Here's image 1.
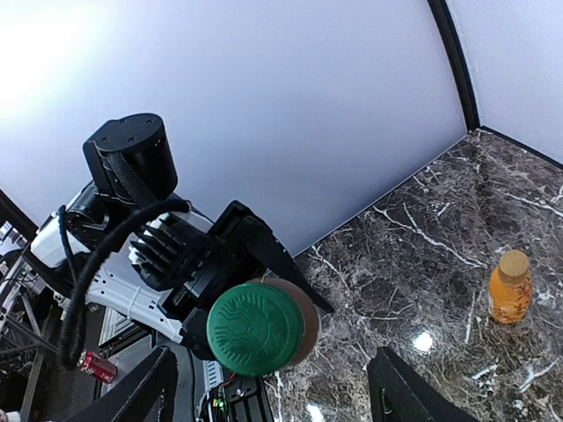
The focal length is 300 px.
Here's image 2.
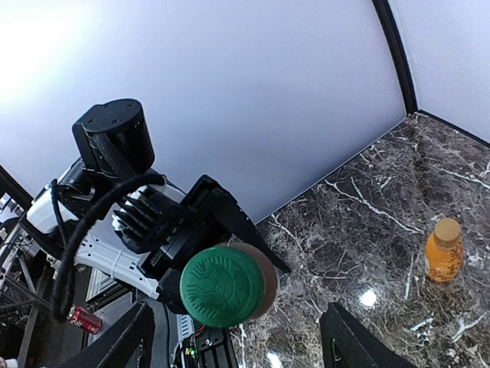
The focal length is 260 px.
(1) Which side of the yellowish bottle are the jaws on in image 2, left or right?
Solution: left
